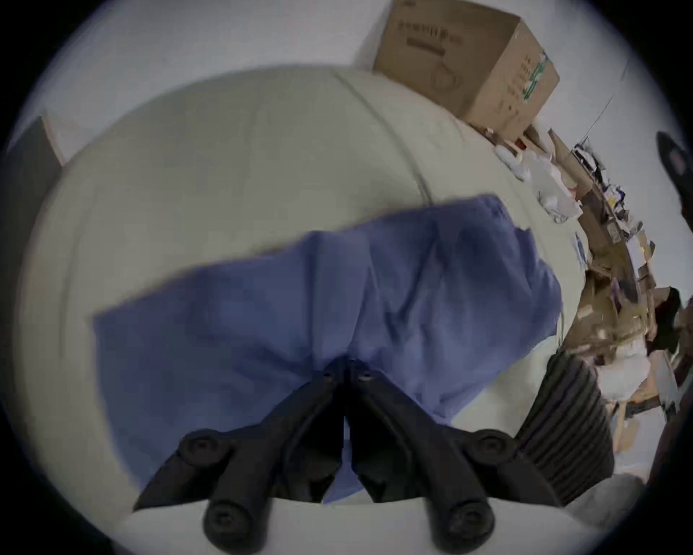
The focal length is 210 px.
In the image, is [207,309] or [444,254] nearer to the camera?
[207,309]

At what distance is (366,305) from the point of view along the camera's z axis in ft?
0.468

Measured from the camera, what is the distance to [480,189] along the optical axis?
9.36 inches

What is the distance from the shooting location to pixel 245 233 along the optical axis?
5.37 inches

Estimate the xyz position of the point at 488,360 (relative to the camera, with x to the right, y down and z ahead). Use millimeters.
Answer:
(133, 77, 153)

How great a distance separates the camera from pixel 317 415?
0.065 meters

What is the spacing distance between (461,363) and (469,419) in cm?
6.0

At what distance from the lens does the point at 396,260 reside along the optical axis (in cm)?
16.1

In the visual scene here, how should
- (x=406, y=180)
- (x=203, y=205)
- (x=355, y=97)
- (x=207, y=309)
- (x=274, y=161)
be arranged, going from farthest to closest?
(x=355, y=97)
(x=406, y=180)
(x=274, y=161)
(x=203, y=205)
(x=207, y=309)

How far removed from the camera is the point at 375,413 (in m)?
0.066

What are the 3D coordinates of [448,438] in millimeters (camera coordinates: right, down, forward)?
(32, 50, 46)

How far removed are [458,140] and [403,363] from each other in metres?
0.410

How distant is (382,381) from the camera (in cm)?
8.1

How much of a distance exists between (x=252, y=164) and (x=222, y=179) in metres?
0.033

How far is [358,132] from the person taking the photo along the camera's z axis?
0.224 m

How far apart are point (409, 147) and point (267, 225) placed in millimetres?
218

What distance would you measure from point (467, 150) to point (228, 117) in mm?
403

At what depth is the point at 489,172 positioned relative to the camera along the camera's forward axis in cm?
28.0

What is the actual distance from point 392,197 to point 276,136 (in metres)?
0.153

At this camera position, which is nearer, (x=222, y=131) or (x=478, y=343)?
(x=478, y=343)

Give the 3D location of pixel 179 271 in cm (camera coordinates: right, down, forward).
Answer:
(-11.9, -0.5, 11.4)

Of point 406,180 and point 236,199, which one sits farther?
point 406,180

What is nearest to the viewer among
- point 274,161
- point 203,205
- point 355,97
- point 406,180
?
point 203,205
